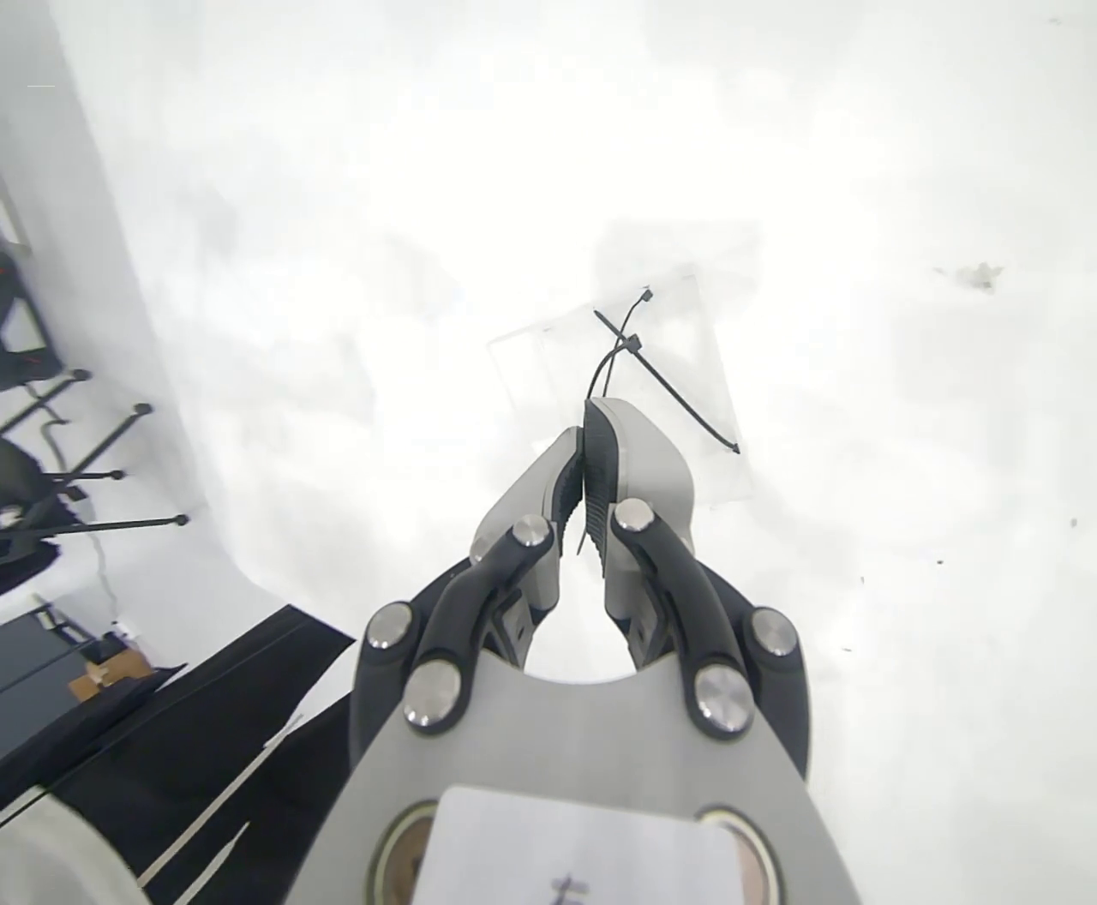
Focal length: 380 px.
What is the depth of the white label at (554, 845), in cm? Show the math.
Physical size ≈ 3.6 cm
Edge pixels: (428, 845), (735, 845)
Size in pixels = 735 − 428 = 307 px
Depth = focal length × physical size ÷ size in pixels = 380 × 3.6 ÷ 307 = 4.5 cm
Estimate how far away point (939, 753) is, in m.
0.202
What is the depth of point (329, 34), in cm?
18.8
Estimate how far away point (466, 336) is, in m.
0.217
